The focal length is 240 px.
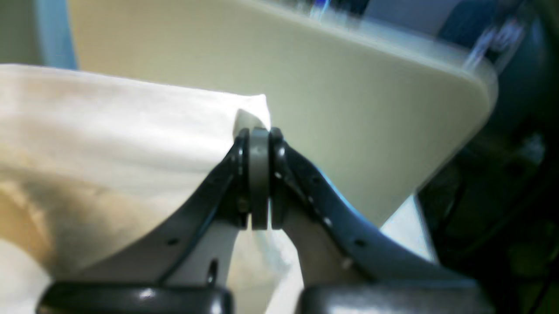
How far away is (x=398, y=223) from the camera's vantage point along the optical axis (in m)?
0.693
